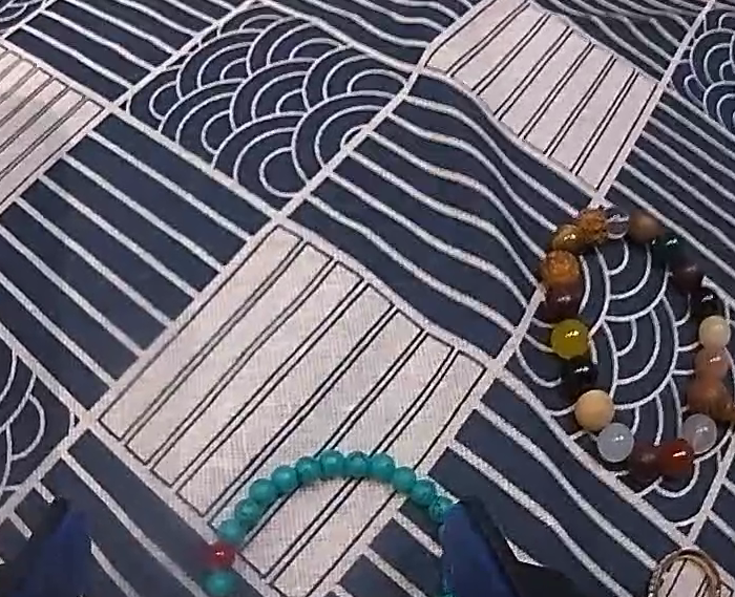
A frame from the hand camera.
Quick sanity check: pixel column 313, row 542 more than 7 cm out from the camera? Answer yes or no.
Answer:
yes
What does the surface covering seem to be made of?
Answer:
It seems to be made of woven fabric.
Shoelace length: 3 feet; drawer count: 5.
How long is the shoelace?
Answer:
The shoelace is 3 feet long.
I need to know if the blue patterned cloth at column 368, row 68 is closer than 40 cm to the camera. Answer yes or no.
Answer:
yes
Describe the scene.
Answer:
Two beaded bracelets, one mostly turquoise and one multicolored, lie on a navy and white patterned cloth. Dark blue gripper fingers reach in from the bottom edge, and part of a gold-colored ring shows in the lower right corner.
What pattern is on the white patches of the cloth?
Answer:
They have thin dark parallel stripes.
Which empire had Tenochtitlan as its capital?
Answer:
The Aztec Empire
